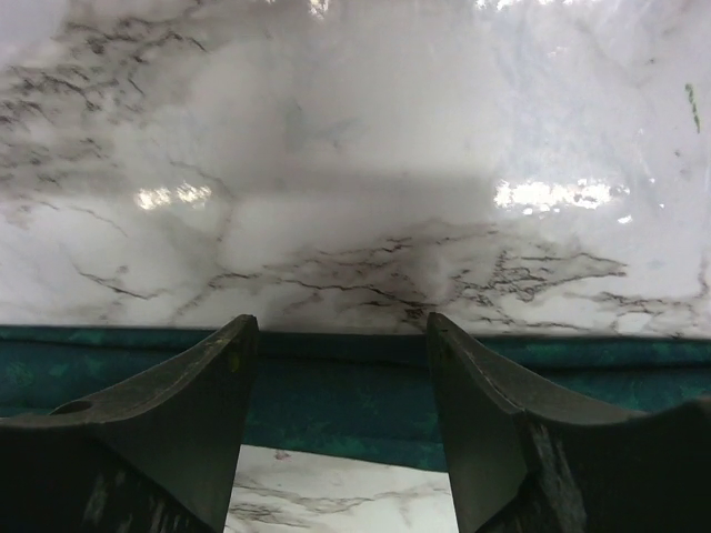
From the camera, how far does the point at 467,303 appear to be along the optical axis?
14.7 cm

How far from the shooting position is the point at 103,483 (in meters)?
0.061

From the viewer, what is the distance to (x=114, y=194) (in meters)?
0.141

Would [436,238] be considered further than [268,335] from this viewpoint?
No

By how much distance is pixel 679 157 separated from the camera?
11.8 cm

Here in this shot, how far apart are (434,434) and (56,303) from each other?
152mm

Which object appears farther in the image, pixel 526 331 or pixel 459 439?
pixel 526 331

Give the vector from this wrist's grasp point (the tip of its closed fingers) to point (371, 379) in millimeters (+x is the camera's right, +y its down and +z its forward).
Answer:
(11, 21, 11)

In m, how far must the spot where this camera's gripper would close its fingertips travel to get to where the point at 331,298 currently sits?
0.010

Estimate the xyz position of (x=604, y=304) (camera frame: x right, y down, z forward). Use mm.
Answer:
(81, 12, 142)

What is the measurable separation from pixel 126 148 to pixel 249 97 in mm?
44

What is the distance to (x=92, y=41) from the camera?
120 millimetres

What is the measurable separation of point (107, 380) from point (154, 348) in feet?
0.078

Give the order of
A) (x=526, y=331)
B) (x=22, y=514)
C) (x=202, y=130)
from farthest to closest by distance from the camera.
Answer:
1. (x=526, y=331)
2. (x=202, y=130)
3. (x=22, y=514)

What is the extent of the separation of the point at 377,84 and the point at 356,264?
2.19 inches

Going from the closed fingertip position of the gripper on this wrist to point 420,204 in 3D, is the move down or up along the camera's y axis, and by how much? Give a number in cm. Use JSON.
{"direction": "up", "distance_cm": 3.9}

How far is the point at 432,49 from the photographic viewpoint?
0.112 meters

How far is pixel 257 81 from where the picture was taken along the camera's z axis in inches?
4.74

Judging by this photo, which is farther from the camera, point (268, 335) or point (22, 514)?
point (268, 335)

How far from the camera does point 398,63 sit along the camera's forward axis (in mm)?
115

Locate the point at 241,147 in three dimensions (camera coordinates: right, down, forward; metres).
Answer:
(-0.035, -0.036, 0.130)

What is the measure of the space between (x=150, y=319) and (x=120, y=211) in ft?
0.142

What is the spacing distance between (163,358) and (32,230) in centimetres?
6.4

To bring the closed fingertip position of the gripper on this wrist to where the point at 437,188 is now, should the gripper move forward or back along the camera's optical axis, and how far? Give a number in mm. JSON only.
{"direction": "back", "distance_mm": 20}

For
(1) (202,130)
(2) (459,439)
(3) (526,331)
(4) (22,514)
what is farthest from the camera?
(3) (526,331)

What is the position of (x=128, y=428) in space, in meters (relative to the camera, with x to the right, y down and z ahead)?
(-0.036, 0.025, 0.067)

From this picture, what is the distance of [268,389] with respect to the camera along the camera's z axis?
0.164 metres
